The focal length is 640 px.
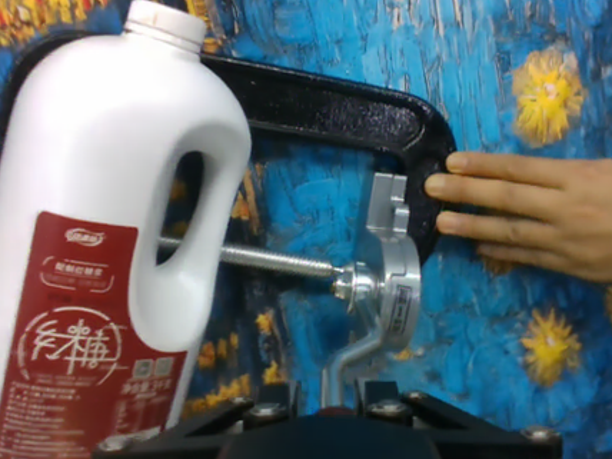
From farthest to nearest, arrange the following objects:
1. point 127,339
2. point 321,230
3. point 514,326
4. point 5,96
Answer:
1. point 514,326
2. point 321,230
3. point 5,96
4. point 127,339

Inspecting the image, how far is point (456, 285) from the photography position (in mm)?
465

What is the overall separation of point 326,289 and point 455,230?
0.320 feet

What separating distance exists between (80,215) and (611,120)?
1.212 feet

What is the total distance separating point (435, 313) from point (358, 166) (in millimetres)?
122

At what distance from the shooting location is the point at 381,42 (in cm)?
43.0

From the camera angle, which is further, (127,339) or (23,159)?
(127,339)

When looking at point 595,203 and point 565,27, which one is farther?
point 565,27

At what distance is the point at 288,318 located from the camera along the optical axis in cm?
45.1

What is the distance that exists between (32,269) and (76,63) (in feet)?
0.327

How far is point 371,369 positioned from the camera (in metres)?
0.440

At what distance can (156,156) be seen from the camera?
319 mm

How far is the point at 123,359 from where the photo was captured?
339 mm

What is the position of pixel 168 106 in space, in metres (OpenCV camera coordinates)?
(-0.067, -0.060, 0.319)

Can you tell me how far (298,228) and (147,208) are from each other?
0.455ft

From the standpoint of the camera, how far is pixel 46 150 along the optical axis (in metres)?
0.309

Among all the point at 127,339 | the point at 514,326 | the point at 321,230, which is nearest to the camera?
the point at 127,339

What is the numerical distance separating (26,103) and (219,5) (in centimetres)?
14.8

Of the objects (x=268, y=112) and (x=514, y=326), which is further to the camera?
(x=514, y=326)

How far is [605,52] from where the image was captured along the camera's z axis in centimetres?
45.3

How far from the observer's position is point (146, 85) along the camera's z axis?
1.039 ft

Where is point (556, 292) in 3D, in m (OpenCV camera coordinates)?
(0.188, 0.047, 0.477)

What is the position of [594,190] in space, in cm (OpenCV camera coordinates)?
(18.2, -2.4, 39.9)
